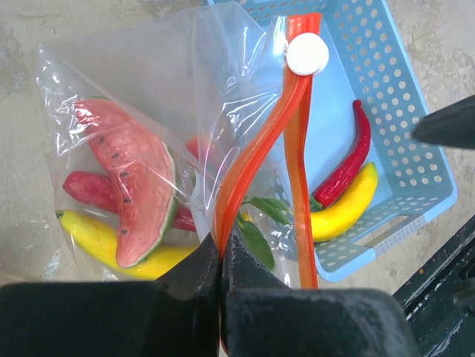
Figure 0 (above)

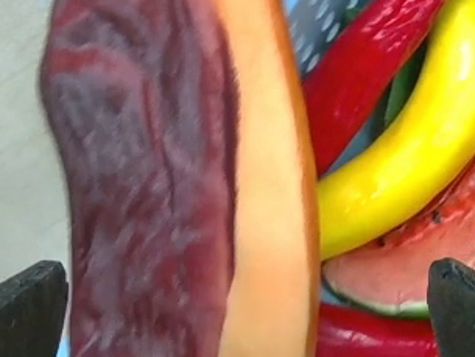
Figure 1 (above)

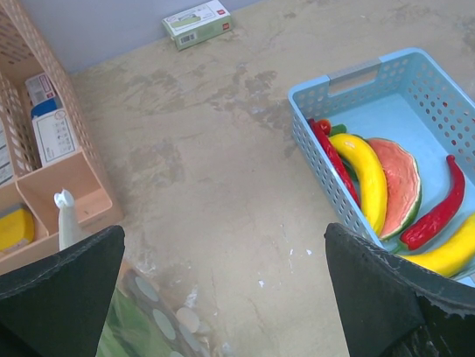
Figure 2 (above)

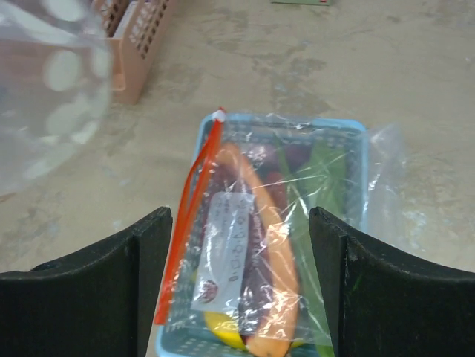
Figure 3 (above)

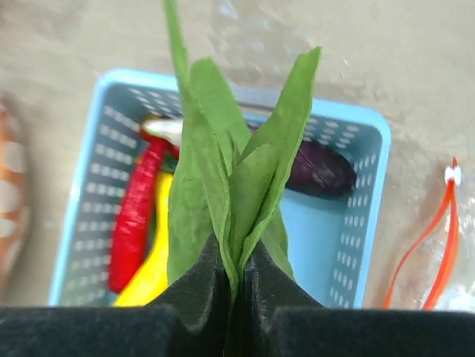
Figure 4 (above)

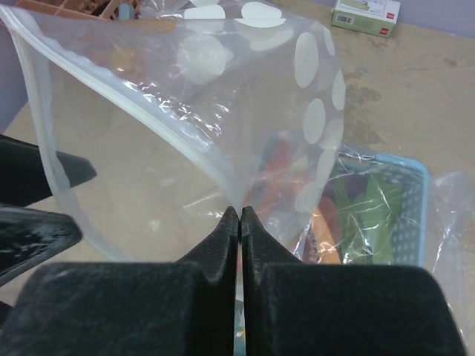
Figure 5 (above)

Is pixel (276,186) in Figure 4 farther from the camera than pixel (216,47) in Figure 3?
No
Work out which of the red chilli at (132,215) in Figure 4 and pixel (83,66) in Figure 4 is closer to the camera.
The red chilli at (132,215) in Figure 4
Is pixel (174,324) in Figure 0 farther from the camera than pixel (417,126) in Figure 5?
No
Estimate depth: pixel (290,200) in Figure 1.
Roughly 175 millimeters
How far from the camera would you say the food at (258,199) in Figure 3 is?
Roughly 349 millimeters
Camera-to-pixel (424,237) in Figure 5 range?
Roughly 329 millimeters
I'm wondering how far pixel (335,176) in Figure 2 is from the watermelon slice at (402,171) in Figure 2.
Roughly 111 millimeters
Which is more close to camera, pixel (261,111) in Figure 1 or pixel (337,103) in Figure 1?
Pixel (261,111) in Figure 1
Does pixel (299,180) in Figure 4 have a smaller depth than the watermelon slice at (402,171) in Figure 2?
Yes
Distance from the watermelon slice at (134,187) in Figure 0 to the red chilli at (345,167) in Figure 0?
Roughly 239 millimeters
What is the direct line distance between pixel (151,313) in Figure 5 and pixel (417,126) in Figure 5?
Roughly 540 millimeters
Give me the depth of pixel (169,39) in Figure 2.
Roughly 627 millimeters
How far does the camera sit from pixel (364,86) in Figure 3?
Roughly 465 millimeters
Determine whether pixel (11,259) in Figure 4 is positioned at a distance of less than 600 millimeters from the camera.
Yes
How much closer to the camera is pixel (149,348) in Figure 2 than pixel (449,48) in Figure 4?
101 millimeters
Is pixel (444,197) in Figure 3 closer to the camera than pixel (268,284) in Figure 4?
No
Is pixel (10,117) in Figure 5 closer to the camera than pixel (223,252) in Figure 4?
No
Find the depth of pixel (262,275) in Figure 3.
Roughly 325 millimeters
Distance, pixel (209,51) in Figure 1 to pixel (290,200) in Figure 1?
Roughly 49 millimeters
